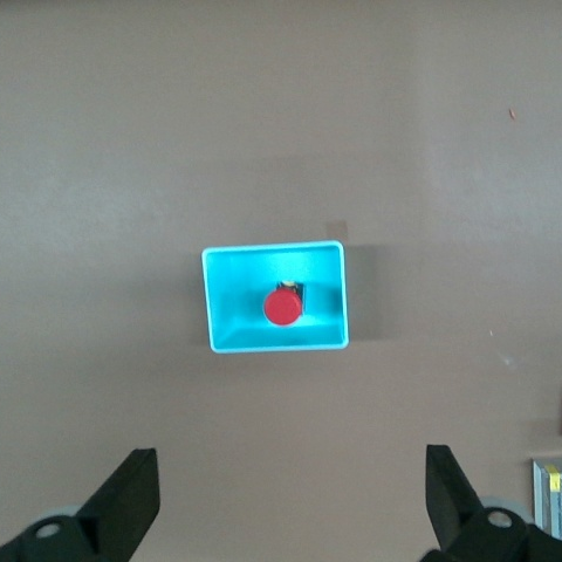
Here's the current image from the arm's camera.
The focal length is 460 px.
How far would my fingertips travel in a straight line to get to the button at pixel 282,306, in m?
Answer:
approximately 0.295 meters
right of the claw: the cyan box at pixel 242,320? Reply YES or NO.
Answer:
NO
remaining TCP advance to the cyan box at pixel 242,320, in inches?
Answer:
approximately 14.8 inches
